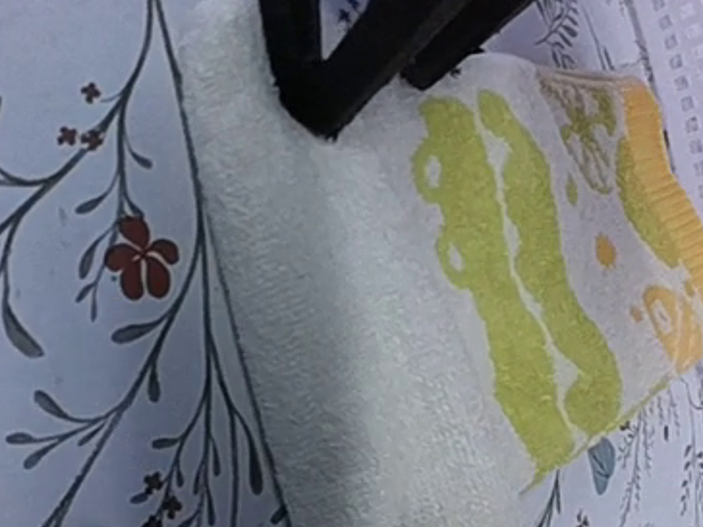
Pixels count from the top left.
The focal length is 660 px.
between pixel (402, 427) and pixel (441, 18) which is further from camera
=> Pixel (402, 427).
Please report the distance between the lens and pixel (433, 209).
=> About 15.9 cm.
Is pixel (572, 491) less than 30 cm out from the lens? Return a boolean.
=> True
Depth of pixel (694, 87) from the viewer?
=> About 27.9 cm.
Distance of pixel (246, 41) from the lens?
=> About 12.7 cm.
